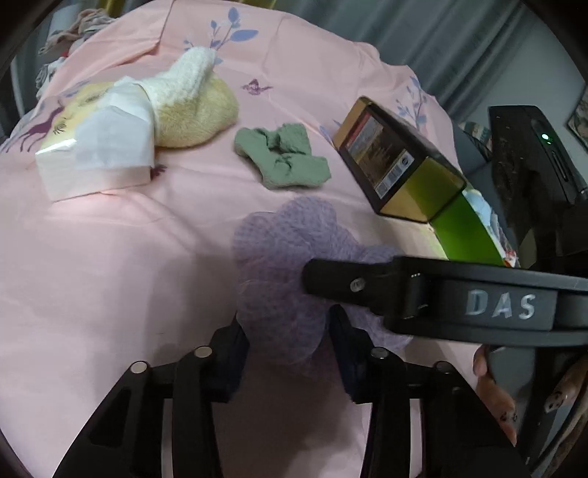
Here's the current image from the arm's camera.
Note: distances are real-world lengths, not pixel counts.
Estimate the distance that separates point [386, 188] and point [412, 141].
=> approx. 5.9 cm
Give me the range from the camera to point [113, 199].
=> approx. 12.1 cm
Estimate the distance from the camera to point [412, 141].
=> approx. 18.6 cm
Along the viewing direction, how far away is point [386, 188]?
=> approx. 21.8 cm
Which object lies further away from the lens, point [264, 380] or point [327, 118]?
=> point [327, 118]
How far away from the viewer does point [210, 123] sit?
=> approx. 17.7 cm
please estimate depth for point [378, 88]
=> approx. 48.2 cm
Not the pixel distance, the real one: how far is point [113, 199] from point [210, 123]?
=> approx. 11.1 cm
